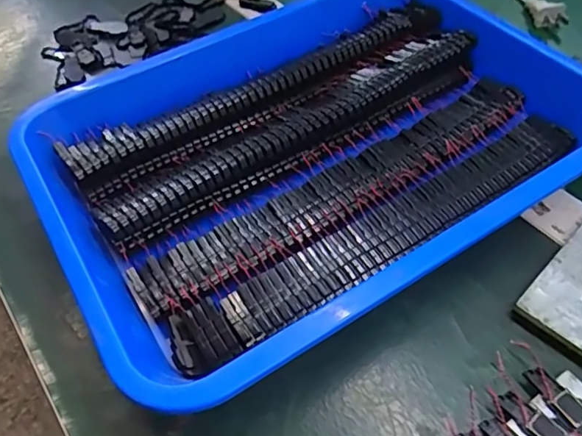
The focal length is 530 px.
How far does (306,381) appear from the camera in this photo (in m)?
0.285

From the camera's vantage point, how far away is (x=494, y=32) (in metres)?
0.432

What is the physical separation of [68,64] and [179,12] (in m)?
0.122

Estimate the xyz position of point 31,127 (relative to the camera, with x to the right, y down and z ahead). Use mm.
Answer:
(-177, -62, 362)

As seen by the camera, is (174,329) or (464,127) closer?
(174,329)

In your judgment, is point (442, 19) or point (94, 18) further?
point (94, 18)

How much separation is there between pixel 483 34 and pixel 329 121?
17.5cm

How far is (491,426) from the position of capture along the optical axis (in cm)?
25.7

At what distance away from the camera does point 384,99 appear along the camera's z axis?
0.386 metres

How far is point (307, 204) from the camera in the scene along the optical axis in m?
0.341

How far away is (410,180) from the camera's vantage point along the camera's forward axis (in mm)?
354

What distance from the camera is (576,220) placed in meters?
0.340

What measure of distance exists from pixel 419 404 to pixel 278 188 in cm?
16.5

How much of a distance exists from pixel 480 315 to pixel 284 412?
12.6cm

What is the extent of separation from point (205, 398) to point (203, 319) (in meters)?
0.061

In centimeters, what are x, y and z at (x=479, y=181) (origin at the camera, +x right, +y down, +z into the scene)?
(12.3, -2.4, 34.4)

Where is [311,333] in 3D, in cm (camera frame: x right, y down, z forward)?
(1.0, 5.6, 25.6)

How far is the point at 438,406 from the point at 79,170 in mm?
267

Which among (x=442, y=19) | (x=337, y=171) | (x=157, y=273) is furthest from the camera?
(x=442, y=19)

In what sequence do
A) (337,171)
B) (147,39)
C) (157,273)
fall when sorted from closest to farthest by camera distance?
(157,273) < (337,171) < (147,39)

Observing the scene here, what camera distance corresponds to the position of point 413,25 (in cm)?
44.3

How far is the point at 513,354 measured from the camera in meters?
0.289

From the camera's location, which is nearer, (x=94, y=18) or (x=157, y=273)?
(x=157, y=273)
